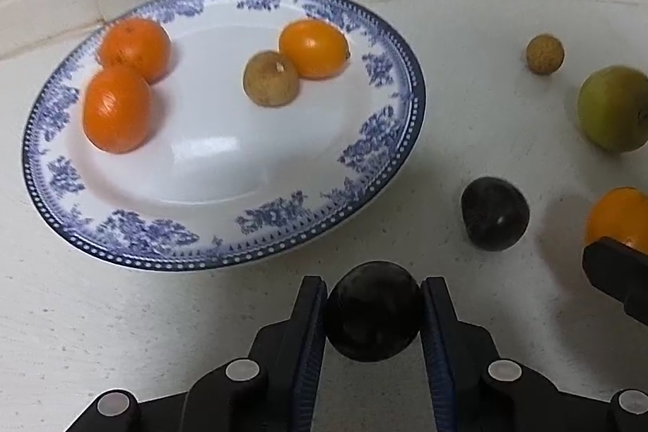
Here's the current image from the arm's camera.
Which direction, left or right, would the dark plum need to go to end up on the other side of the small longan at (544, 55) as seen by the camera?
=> right
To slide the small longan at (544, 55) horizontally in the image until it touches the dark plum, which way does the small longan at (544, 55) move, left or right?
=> left
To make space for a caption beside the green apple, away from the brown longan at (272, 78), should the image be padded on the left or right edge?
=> right
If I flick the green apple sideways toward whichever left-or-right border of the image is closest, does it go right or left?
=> right
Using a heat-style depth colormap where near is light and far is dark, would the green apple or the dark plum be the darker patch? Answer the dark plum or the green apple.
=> the green apple
